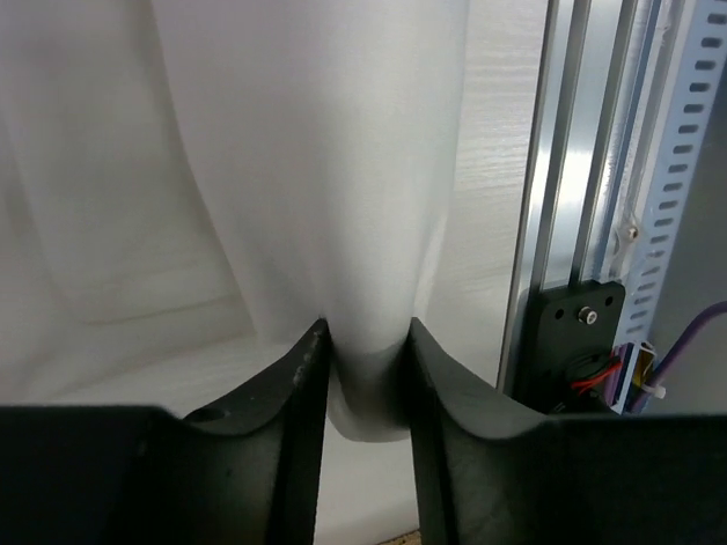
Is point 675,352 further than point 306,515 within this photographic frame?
Yes

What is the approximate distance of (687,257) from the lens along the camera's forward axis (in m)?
0.30

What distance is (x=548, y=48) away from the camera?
0.20 meters

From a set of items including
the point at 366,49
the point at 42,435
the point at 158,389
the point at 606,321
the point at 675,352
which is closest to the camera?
the point at 42,435

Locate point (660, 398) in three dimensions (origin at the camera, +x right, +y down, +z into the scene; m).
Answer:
(0.233, 0.099, 0.349)

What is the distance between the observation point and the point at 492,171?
214 mm

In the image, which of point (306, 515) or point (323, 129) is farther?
point (323, 129)

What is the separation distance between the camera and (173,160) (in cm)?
15.7

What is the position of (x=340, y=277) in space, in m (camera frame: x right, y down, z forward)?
(-0.006, 0.001, 0.131)

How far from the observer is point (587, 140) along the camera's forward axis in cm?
23.1

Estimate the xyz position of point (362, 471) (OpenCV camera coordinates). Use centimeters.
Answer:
(0.0, 11.0, 25.1)

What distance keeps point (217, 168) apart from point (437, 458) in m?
0.12

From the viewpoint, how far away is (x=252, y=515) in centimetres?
6.3

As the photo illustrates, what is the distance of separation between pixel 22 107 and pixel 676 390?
0.45m

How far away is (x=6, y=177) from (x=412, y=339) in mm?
133

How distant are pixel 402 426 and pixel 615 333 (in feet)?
0.67

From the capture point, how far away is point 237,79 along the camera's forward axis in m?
0.14

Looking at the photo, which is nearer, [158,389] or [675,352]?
[158,389]

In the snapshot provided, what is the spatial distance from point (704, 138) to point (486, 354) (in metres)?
0.18

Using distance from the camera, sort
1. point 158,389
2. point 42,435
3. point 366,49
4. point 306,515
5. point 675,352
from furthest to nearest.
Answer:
point 675,352 → point 158,389 → point 366,49 → point 306,515 → point 42,435

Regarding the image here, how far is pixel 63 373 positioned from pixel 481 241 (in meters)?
0.19

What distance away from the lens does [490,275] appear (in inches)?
9.36

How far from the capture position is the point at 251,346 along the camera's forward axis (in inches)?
7.69
